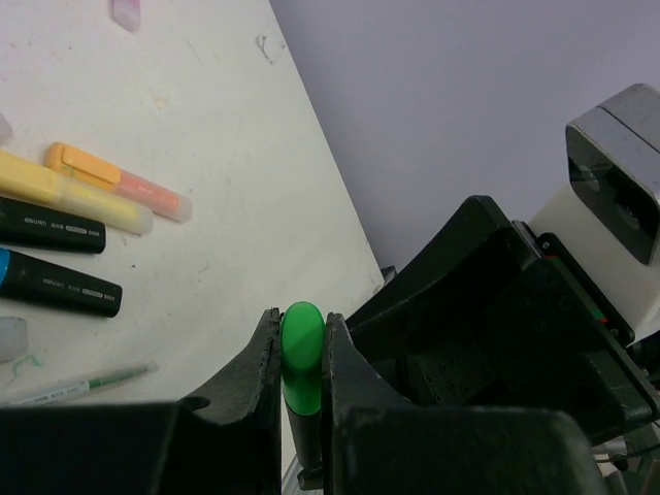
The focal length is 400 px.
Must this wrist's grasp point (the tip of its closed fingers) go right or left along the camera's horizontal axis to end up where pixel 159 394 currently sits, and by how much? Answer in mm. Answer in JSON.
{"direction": "left", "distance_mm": 125}

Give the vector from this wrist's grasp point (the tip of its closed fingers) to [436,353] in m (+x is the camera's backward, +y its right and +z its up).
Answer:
(-0.046, 0.057, -0.025)

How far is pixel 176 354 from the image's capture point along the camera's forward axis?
0.32 m

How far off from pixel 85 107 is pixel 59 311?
15.9cm

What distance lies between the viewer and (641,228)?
0.12 m

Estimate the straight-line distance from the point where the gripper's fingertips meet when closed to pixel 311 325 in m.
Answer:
0.02

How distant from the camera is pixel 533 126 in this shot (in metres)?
0.63

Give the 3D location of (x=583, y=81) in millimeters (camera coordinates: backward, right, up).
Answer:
(-584, 363, 248)

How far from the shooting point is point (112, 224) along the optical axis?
0.29 metres

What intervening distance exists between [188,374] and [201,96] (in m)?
0.29

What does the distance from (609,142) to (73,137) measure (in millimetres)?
329

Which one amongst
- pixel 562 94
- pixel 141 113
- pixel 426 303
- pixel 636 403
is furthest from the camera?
pixel 562 94

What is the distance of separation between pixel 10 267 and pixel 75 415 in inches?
9.75

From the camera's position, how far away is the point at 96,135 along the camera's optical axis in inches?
12.19

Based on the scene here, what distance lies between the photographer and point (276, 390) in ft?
0.31

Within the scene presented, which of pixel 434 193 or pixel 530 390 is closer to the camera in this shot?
pixel 530 390

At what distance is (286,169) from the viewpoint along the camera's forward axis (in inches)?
21.79

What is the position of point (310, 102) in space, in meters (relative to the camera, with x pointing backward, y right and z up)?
(-0.733, -0.047, 0.270)

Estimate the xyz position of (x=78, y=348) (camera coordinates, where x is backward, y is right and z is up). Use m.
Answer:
(-0.258, -0.167, -0.063)

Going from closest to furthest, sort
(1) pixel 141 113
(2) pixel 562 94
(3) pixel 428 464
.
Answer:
(3) pixel 428 464 → (1) pixel 141 113 → (2) pixel 562 94

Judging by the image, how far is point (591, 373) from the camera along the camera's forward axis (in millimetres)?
119

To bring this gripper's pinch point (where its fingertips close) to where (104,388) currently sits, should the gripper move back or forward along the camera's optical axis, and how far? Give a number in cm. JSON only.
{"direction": "forward", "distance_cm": 11.7}

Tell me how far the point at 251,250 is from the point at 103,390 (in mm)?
209

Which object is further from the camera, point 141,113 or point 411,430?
point 141,113

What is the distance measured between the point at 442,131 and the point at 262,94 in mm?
311

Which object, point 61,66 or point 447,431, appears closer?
point 447,431

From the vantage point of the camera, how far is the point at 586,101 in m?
0.59
